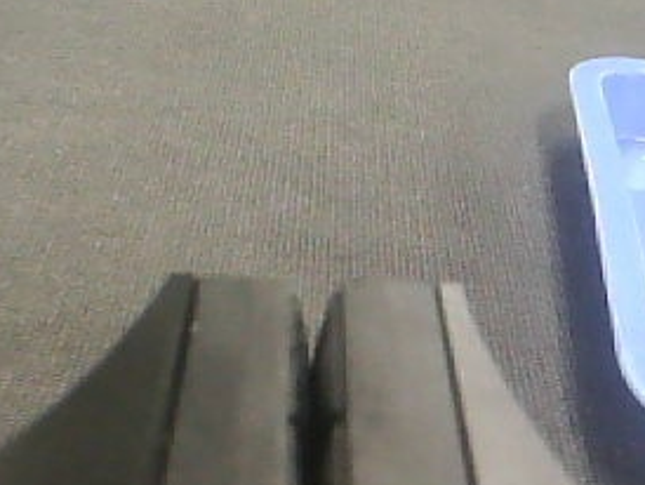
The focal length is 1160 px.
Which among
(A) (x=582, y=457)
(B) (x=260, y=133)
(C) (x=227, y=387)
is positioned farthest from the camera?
(B) (x=260, y=133)

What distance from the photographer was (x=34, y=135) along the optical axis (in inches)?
17.37

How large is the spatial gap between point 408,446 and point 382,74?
1.519ft

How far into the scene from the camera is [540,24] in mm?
617

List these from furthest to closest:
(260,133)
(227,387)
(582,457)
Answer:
(260,133) > (582,457) > (227,387)

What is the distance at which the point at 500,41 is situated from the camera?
23.18 inches

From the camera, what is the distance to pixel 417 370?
0.098 metres

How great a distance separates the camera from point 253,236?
40.7 cm

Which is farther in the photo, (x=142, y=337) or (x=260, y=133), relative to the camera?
(x=260, y=133)

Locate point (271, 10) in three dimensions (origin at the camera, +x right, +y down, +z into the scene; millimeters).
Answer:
(-26, -119, 589)

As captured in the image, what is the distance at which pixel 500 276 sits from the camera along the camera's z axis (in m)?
0.406

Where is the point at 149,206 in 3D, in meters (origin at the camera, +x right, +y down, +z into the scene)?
(-0.061, -0.013, 0.409)

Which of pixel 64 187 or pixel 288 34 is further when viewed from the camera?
pixel 288 34

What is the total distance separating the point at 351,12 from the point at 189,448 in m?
0.539

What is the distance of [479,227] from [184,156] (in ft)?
0.376

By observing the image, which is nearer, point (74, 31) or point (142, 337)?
point (142, 337)

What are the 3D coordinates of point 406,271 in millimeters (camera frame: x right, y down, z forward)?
(28, 10, 400)

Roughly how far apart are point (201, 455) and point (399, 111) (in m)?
0.433

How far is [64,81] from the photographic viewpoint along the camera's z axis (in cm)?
48.4

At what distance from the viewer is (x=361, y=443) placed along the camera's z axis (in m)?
0.089

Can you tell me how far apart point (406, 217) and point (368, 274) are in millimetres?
42

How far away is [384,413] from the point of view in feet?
0.303

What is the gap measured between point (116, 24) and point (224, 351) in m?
0.471
